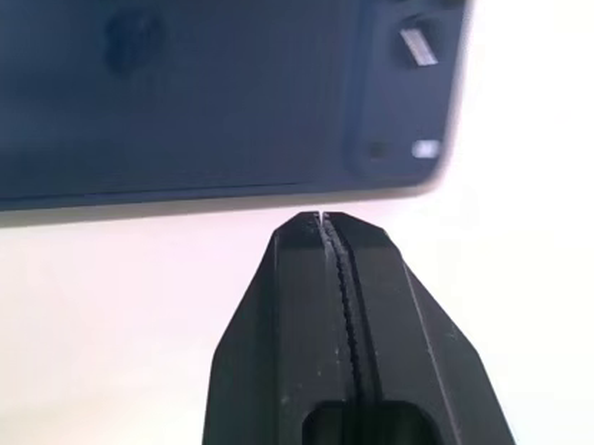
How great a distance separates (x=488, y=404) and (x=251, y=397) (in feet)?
0.086

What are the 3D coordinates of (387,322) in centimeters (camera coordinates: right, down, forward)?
(1.1, 1.2, 6.8)

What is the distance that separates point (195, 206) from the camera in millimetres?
187

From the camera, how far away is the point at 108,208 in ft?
0.562

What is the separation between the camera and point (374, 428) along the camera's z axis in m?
0.062

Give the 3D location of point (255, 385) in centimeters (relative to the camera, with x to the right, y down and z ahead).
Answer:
(-0.5, 1.8, 6.2)

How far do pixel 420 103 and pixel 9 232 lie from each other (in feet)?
0.488

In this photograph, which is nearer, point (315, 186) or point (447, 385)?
point (447, 385)

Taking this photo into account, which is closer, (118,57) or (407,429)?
(407,429)

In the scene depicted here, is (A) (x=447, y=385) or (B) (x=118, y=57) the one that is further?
(B) (x=118, y=57)

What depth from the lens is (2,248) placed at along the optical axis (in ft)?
0.511

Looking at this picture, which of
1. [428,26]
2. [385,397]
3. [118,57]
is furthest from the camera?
[428,26]

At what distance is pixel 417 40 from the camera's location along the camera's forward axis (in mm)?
207

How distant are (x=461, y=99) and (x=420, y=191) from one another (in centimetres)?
4.9

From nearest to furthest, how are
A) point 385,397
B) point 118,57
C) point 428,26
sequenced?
point 385,397, point 118,57, point 428,26

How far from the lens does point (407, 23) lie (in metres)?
0.203

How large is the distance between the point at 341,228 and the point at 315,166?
0.332ft

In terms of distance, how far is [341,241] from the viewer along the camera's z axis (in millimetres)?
82

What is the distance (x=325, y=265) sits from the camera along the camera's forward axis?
2.99 inches

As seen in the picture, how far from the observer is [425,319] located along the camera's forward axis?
72 mm

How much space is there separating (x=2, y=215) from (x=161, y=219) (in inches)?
1.83

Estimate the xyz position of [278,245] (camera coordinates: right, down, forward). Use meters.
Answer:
(-0.003, 0.003, 0.080)
